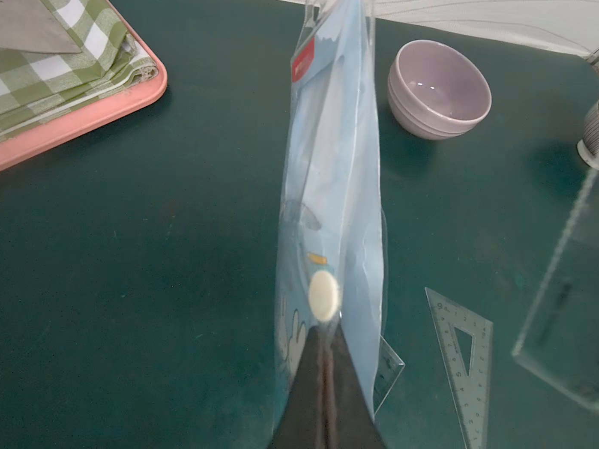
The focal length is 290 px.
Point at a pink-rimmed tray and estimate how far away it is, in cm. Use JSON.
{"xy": [10, 151], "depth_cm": 21.7}
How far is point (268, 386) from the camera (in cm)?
19.9
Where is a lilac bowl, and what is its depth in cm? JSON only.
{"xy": [439, 89], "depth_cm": 34.7}
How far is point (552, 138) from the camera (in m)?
0.416
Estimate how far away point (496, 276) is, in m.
0.285
